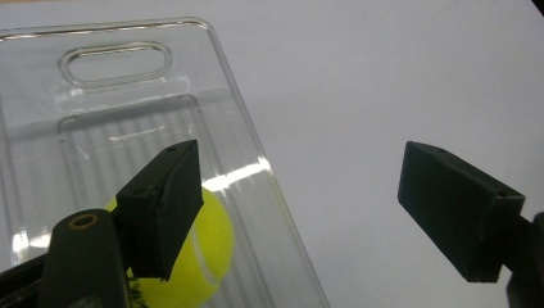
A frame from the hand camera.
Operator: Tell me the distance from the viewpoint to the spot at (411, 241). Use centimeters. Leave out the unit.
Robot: 23.0
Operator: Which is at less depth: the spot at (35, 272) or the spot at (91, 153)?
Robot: spot at (35, 272)
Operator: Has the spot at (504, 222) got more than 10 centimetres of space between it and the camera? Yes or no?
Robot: No.
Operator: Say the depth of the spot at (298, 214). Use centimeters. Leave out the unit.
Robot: 21.0
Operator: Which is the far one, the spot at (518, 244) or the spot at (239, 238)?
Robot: spot at (239, 238)
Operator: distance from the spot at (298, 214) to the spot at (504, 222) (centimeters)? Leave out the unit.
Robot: 15.0
